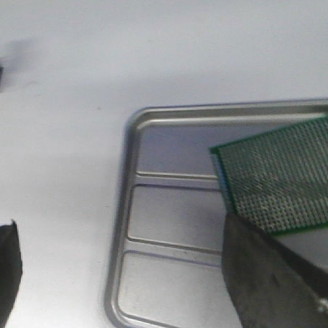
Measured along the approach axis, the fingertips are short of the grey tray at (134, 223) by 10.4 cm.
